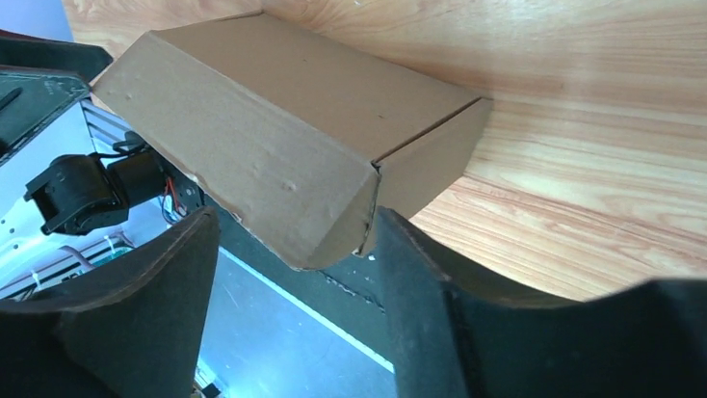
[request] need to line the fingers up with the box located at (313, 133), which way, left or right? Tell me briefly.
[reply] Easy: right.
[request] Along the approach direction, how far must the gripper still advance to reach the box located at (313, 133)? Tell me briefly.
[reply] Roughly 0.039 m.
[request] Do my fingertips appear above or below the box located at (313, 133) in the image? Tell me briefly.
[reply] In the image, the fingertips are below the box located at (313, 133).
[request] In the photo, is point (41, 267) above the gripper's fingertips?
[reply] No.
